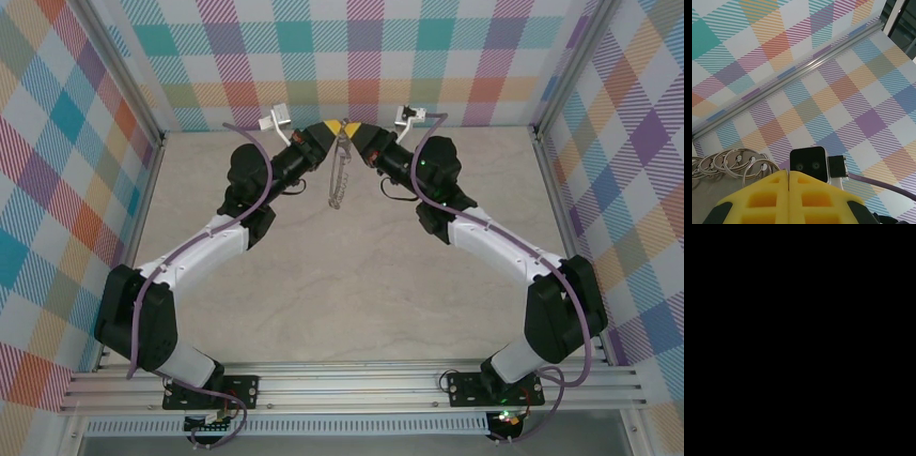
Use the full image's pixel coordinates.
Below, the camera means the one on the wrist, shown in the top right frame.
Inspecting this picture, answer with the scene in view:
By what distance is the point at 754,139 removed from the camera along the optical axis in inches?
29.93

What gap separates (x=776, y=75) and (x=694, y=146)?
1.565 ft

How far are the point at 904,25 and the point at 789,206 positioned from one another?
3416 mm

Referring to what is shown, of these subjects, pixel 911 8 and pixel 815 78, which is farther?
pixel 911 8

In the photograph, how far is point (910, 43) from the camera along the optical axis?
2.866 metres

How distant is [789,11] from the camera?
508 millimetres

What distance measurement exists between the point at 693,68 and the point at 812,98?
1.517ft

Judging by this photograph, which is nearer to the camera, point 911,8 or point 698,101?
point 698,101

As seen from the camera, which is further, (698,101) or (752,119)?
(752,119)

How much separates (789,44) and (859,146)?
0.456 metres

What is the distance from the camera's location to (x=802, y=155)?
20.3 centimetres

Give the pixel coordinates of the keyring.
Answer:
[720,162]

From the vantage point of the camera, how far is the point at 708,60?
1.605 ft

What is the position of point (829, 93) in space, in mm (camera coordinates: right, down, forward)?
(103, -75, 783)

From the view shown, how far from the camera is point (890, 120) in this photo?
0.729 m

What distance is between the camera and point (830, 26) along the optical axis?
672 millimetres

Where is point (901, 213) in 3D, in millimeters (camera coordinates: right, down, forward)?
(328, 344, 645)

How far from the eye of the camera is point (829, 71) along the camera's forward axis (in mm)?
810
